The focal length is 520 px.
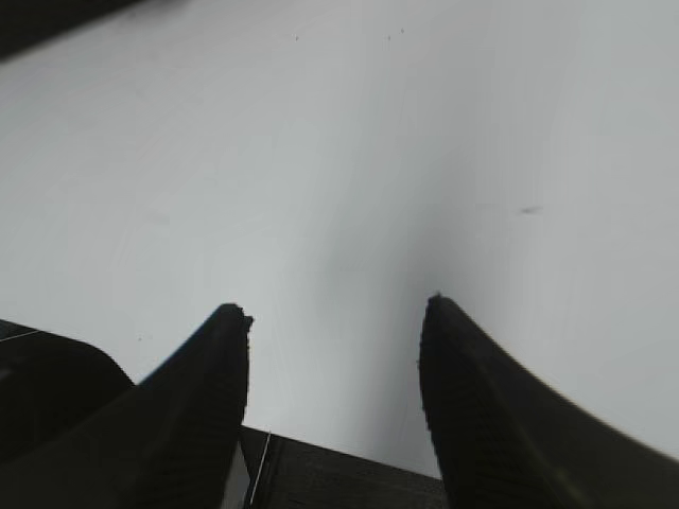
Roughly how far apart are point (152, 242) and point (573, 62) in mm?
310

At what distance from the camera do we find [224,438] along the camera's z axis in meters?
0.099

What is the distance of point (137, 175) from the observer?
355 millimetres

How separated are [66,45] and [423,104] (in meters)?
0.249

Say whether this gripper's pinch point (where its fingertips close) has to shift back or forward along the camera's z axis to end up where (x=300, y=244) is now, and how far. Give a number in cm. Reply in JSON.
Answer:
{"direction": "forward", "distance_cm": 23.0}

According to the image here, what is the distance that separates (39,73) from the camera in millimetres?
360

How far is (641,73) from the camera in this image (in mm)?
355

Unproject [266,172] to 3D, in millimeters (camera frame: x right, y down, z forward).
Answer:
(-51, -43, 354)

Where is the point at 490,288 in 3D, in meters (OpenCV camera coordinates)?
(0.099, 0.036, 0.347)

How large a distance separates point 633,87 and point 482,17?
11.3cm

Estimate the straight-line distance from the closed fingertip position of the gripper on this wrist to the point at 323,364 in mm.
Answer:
233

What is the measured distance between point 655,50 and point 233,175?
298mm

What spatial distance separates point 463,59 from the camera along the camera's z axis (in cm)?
35.7

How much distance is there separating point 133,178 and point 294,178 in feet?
0.359

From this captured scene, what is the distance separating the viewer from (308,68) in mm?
358

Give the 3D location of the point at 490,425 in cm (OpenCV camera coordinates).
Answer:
(2.2, 2.8, 7.7)

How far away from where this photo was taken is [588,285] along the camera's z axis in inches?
13.65

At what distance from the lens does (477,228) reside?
35.0cm

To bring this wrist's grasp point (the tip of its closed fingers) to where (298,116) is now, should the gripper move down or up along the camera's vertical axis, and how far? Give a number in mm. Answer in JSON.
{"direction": "up", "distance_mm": 107}

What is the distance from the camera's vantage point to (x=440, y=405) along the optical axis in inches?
4.13

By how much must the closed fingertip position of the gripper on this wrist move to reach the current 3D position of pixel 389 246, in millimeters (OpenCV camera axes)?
(34, -18, 229)

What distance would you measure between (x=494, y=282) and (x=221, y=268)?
0.183m
